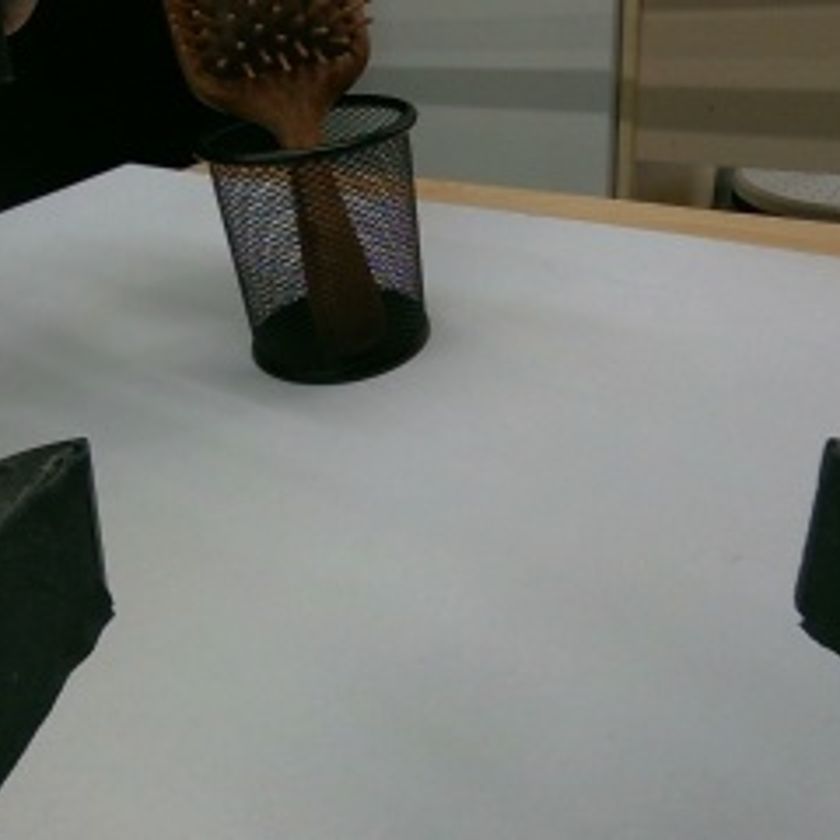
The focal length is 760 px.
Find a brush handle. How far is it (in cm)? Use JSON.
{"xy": [348, 309], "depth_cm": 30.9}
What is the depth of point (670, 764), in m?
0.170
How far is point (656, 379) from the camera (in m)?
0.298
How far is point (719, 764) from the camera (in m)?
0.169
